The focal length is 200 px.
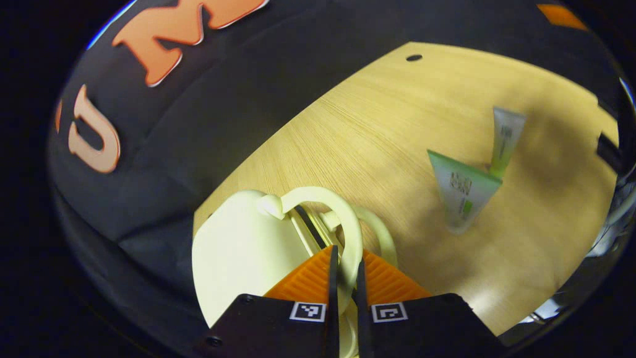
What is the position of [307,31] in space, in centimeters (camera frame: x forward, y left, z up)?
(41.6, 5.1, 47.2)

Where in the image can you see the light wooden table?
(383, 125)

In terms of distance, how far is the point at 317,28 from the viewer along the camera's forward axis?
16.44 inches

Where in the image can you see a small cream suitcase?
(240, 249)

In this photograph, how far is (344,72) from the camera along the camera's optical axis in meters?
0.548

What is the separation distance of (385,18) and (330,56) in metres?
0.231

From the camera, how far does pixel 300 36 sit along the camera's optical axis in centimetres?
42.2

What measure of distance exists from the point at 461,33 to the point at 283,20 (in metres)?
0.578

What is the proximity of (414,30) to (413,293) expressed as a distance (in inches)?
28.10

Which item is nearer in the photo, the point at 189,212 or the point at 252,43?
the point at 252,43

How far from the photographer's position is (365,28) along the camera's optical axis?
421 millimetres

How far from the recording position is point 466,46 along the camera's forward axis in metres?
0.381

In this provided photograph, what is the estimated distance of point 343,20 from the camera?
0.405 meters

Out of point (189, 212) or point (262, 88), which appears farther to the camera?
point (189, 212)

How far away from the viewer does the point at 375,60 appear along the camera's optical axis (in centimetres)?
53.8

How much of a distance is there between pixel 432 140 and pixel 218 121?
1.833 feet

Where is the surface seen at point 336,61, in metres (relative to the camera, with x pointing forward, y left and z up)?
(0.515, -0.046, 0.416)

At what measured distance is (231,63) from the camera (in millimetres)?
409
